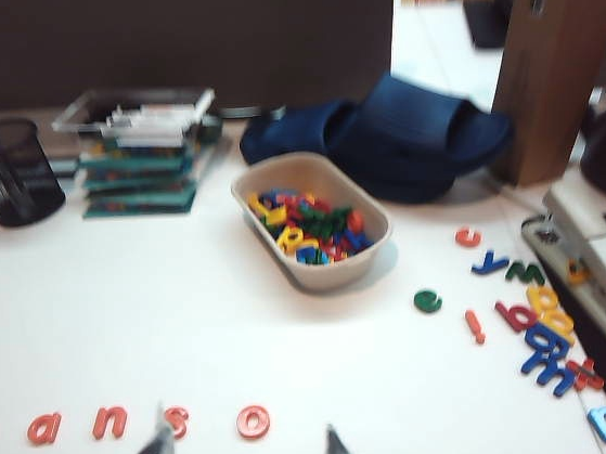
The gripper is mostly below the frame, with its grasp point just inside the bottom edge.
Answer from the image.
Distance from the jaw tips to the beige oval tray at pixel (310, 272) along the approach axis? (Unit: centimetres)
~28.8 centimeters
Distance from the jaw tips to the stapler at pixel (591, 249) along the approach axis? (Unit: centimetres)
~28.4 centimeters
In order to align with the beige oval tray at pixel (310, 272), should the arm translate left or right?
right
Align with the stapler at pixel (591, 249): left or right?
right
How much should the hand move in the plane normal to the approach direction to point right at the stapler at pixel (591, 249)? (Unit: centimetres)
right: 24.4 centimeters; down: 12.9 centimeters
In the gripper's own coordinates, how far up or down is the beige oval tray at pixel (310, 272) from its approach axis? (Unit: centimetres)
down: 15.8 centimeters
